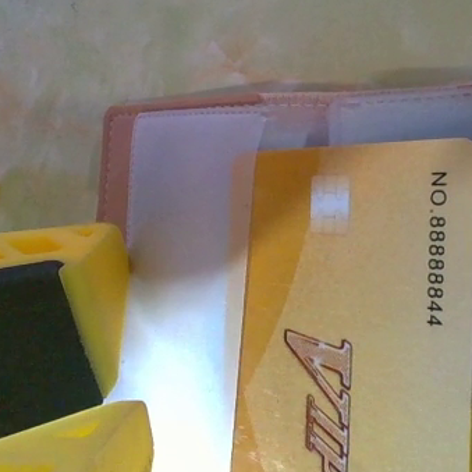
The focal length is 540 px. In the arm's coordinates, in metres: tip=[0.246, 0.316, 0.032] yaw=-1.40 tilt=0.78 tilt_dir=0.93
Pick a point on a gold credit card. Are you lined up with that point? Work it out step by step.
Gold credit card: pixel (351, 446)
Going straight down, the gripper lands at: (328, 410)
Gap right in the image ≈ 0.004 m
Gap up in the image ≈ -0.006 m
Image right, in the arm's axes = (cos(yaw), sin(yaw)) = (cos(-1.40), sin(-1.40)) = (0.170, -0.985)
Image up, in the arm's axes = (-sin(yaw), cos(yaw)) = (0.985, 0.170)
Move = gap right · image right + gap up · image up = 0.004 · (0.170, -0.985) + (-0.006) · (0.985, 0.170) = (-0.005, -0.005) m
Goal = tip + move = (0.246, 0.316) + (-0.005, -0.005) = (0.241, 0.311) m
Length of the move = √((-0.005)² + (-0.005)²) = 0.007 m
Lined up (within 0.02 m)? 0.007 < 0.02, so yes
